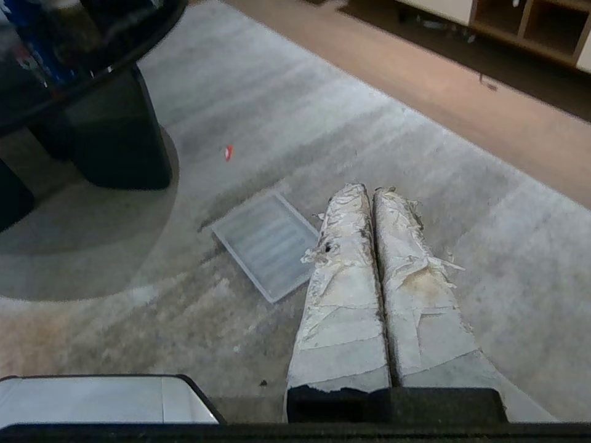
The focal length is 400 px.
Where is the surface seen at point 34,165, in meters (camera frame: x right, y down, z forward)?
(-0.750, -0.161, 1.215)

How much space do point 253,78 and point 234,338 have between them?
95.0cm

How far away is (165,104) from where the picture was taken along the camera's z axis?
4.442 ft

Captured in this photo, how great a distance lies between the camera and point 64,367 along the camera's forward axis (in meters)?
0.794

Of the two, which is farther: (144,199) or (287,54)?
(287,54)

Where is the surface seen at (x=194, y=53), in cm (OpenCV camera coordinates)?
(-38.9, -65.3, 157.5)

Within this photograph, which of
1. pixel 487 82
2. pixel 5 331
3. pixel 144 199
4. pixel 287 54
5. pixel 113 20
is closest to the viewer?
pixel 113 20

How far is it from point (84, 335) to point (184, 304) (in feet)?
0.658

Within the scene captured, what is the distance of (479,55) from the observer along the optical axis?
1342mm

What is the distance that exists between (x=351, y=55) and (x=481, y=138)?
0.618 meters

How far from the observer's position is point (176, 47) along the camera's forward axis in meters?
1.624

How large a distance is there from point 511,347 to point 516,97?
2.723 ft

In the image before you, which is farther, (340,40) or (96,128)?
(340,40)

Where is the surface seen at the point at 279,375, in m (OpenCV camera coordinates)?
(-0.029, 0.278, 0.717)

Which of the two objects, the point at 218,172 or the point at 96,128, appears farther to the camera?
the point at 218,172

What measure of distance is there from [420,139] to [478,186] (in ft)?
0.734

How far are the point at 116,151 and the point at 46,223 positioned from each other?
10.82 inches

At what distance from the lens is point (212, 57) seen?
1.529 meters

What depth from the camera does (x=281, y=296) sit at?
818mm

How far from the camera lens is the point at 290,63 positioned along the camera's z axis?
1437mm

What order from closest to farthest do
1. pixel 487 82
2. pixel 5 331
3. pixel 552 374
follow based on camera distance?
pixel 552 374
pixel 5 331
pixel 487 82

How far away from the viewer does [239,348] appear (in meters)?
0.763

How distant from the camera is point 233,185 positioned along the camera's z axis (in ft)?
3.464
